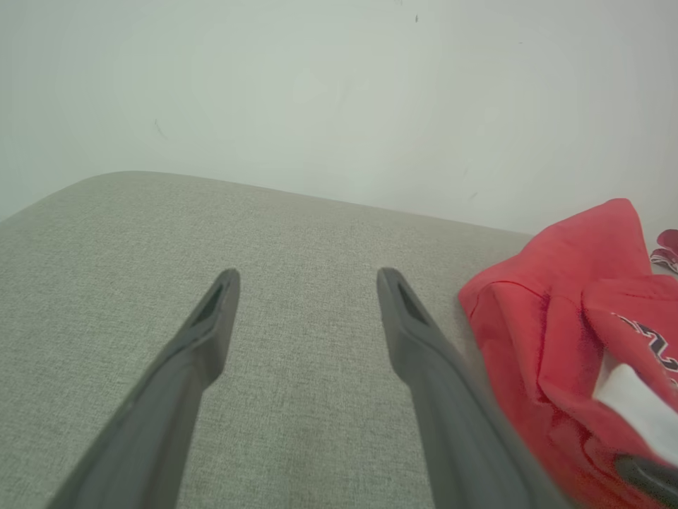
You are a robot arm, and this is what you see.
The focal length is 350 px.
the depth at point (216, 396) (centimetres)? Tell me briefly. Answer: From where the picture was taken, point (216, 396) is about 18.7 centimetres away.
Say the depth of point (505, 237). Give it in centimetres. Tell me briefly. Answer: Along the camera's viewing axis, point (505, 237) is 46.8 centimetres out.
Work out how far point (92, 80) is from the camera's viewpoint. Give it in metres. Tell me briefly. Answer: From the lens, point (92, 80) is about 0.540 metres away.
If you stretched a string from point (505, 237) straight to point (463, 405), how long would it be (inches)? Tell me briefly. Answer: Going straight from point (505, 237) to point (463, 405) covers 17.7 inches.
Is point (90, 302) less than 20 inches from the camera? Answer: Yes.
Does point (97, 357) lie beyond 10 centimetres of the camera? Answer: Yes.
